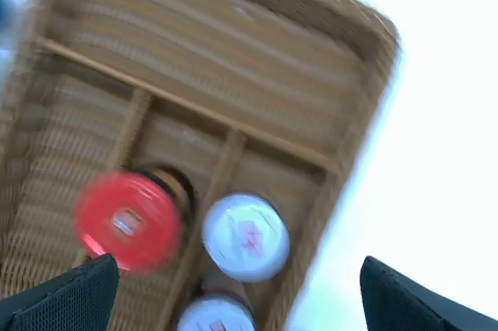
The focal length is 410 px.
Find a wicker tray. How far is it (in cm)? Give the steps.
Location: (235, 74)
Edges: (0, 105), (326, 221)
Span in the image = sqrt((326 - 0)^2 + (221 - 105)^2) = 346 px
Physical span: about 28.9 cm
Distance from the camera = focal length * physical span / span in the image = 410 * 28.9 / 346 = 34.2 cm
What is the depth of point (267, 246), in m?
0.314
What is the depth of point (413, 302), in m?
0.100
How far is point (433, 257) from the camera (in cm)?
42.6
